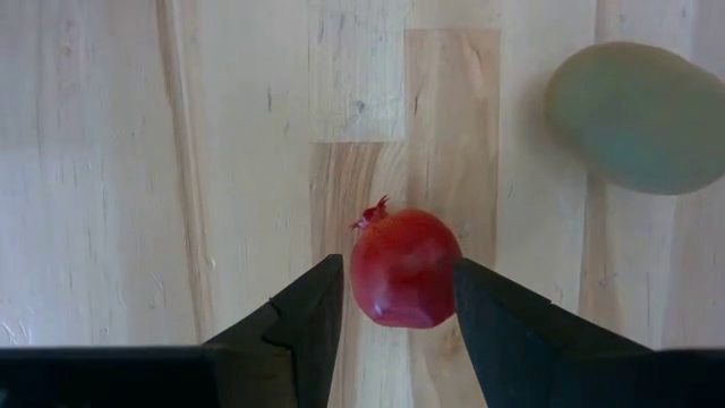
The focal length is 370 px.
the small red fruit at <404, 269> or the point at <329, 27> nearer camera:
small red fruit at <404, 269>
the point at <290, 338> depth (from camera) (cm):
6.1
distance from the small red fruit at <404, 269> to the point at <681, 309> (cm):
16.0
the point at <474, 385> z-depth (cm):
18.4
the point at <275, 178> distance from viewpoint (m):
0.161
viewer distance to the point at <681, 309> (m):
0.185
